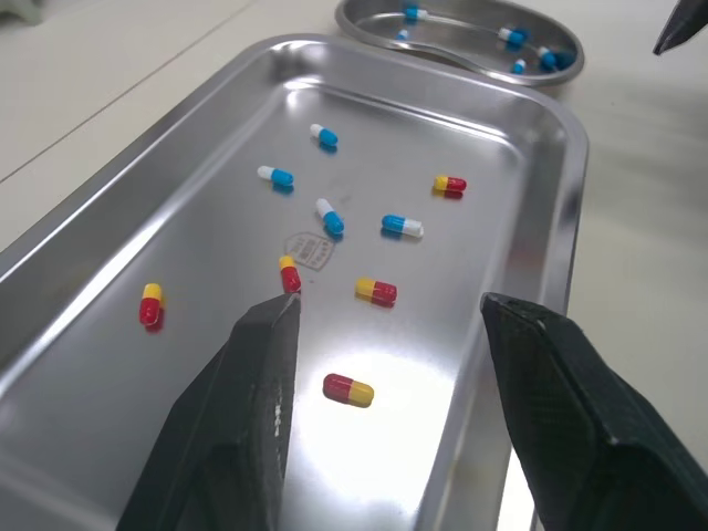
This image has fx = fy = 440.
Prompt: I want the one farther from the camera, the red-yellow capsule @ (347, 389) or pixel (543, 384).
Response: The red-yellow capsule @ (347, 389), by depth.

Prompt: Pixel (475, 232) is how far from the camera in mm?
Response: I'd say 221 millimeters.

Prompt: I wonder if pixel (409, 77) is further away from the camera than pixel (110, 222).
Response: Yes

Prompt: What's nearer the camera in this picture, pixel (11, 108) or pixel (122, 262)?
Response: Pixel (122, 262) is nearer the lens.

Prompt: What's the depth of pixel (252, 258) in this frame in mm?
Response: Maybe 203 millimeters.

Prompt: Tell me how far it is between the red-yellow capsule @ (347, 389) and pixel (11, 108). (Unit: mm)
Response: They're about 265 millimeters apart.

